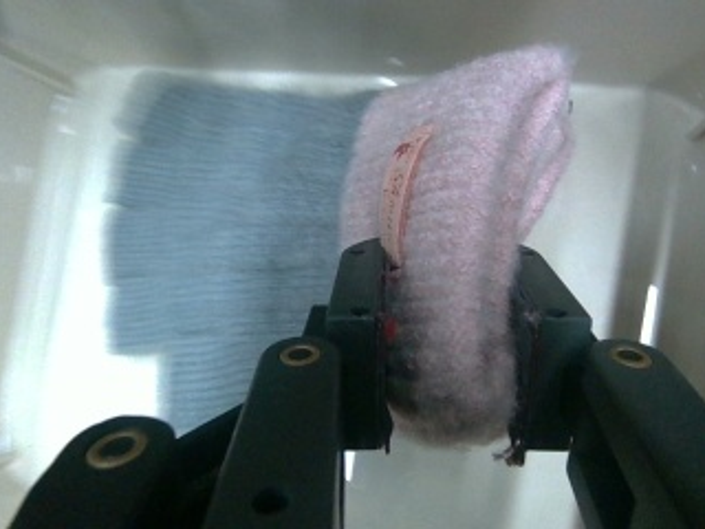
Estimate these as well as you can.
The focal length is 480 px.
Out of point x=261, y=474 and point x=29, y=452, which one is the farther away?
point x=29, y=452

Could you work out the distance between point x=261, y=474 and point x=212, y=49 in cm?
17.5

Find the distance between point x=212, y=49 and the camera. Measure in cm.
18.6

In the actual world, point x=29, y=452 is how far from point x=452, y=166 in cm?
20.6

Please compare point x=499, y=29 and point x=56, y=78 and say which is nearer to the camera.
point x=499, y=29

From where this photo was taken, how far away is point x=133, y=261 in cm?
18.8

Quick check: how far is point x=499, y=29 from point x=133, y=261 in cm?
15.4

